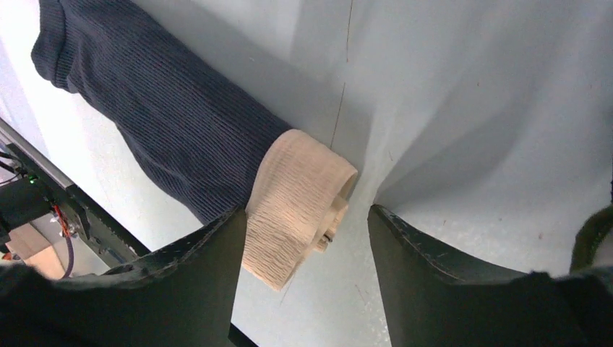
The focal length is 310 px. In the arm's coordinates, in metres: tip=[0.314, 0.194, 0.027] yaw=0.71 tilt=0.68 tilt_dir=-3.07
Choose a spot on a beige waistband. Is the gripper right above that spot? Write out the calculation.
Beige waistband: pixel (305, 178)
Going straight down, the gripper lands at: (307, 210)
Gap right in the image ≈ 0.002 m
Gap up in the image ≈ 0.021 m
Image right, in the arm's axes = (cos(yaw), sin(yaw)) = (cos(0.71), sin(0.71)) = (0.758, 0.652)
Image up, in the arm's axes = (-sin(yaw), cos(yaw)) = (-0.652, 0.758)
Move = gap right × image right + gap up × image up = 0.002 × (0.758, 0.652) + 0.021 × (-0.652, 0.758) = (-0.012, 0.017) m
Target = tip + move = (0.314, 0.194) + (-0.012, 0.017) = (0.302, 0.211) m
Distance to move = √((-0.012)² + 0.017²) = 0.021 m
Lined up (within 0.02 m)? 0.021 ≥ 0.02, so no
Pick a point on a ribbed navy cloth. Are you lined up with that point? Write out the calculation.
Ribbed navy cloth: pixel (196, 128)
Going straight down, the gripper lands at: (307, 210)
Gap right in the image ≈ -0.062 m
Gap up in the image ≈ 0.032 m
Image right, in the arm's axes = (cos(yaw), sin(yaw)) = (cos(0.71), sin(0.71)) = (0.758, 0.652)
Image up, in the arm's axes = (-sin(yaw), cos(yaw)) = (-0.652, 0.758)
Move = gap right × image right + gap up × image up = -0.062 × (0.758, 0.652) + 0.032 × (-0.652, 0.758) = (-0.068, -0.016) m
Target = tip + move = (0.314, 0.194) + (-0.068, -0.016) = (0.246, 0.178) m
Distance to move = √((-0.068)² + (-0.016)²) = 0.070 m
Lined up (within 0.02 m)? 0.070 ≥ 0.02, so no
